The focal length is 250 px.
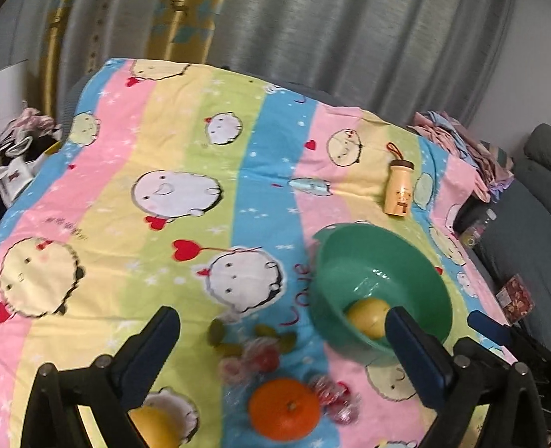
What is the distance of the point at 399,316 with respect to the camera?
0.299 ft

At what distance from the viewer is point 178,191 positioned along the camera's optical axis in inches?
16.31

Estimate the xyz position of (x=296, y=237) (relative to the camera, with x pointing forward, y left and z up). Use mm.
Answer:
(405, -35, -21)

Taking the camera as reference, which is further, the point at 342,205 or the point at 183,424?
the point at 342,205

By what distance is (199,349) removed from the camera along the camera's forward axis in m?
0.22

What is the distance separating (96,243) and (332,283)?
0.34m

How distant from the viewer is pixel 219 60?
745mm

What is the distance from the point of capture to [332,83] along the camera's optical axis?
880 millimetres

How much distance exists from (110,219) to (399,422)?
48.4cm

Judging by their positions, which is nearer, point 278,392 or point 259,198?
point 278,392

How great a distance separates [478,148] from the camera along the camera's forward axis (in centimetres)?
61.3

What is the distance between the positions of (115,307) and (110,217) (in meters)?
0.16

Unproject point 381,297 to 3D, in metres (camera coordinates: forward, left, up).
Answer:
(0.344, -0.165, -0.113)

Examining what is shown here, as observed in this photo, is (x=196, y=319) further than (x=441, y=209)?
No

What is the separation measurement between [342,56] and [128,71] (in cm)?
78.6

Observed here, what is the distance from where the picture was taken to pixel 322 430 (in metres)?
0.18

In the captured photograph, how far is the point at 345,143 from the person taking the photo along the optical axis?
526 millimetres

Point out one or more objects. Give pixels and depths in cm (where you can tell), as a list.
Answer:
- grey sofa (544, 217)
- yellow fruit (156, 429): 11.7 cm
- green bowl (380, 281): 36.1 cm
- yellow pear (367, 317): 25.8 cm
- table (124, 177): 40.0 cm
- yellow bottle (398, 191): 53.1 cm
